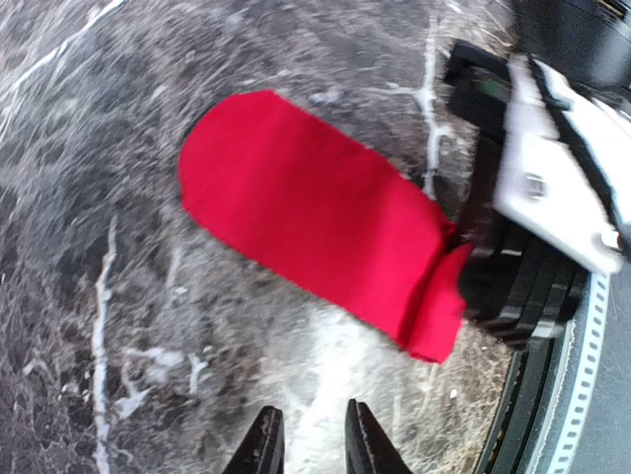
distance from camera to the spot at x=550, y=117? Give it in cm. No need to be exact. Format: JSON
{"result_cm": 7}
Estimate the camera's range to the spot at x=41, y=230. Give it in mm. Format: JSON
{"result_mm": 130}
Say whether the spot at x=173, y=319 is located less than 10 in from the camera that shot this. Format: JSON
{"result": true}
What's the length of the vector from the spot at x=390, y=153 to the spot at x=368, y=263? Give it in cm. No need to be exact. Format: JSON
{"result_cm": 7}
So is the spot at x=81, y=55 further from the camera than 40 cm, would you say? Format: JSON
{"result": false}
